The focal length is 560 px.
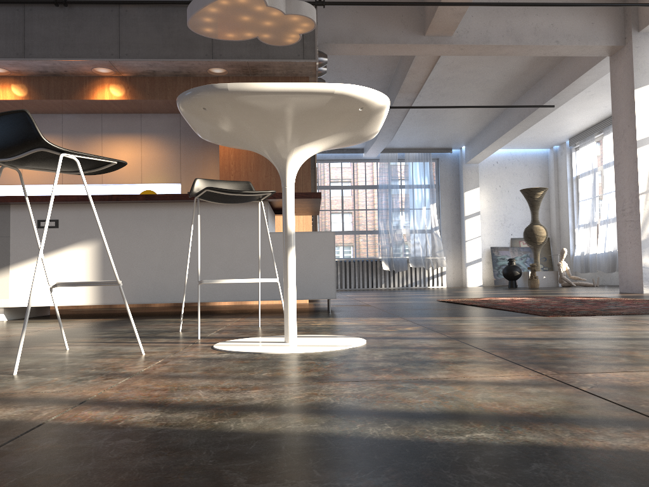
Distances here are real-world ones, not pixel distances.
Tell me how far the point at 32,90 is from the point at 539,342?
6607 mm

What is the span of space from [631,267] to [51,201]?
7.50 metres

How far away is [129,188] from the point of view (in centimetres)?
732

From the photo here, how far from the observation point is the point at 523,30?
24.7ft

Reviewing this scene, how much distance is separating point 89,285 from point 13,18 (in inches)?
215

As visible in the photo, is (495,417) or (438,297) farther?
(438,297)

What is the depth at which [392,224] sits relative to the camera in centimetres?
1594

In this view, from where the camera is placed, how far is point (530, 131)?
14402mm

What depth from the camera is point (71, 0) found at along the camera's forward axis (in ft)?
19.7

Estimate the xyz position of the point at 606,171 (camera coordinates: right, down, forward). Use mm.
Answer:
(6235, -2037, 13577)

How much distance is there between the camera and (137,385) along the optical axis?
56.1 inches

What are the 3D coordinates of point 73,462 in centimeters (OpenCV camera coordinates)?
(-40, 30, 81)

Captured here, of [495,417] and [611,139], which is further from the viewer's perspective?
[611,139]

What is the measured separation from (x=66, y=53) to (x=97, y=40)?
1.15 ft

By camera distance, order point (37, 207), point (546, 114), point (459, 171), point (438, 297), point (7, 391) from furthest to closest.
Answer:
point (459, 171) → point (546, 114) → point (438, 297) → point (37, 207) → point (7, 391)

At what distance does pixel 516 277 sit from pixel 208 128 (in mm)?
11680

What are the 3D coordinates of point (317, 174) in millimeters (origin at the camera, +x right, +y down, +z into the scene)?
(-876, -2317, 16044)

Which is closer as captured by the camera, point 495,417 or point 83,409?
point 495,417

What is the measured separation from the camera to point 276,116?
81.4 inches

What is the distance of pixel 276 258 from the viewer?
453 cm

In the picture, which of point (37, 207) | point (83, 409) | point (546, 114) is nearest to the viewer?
point (83, 409)

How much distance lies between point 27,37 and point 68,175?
1.67m

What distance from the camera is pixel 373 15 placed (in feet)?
24.3
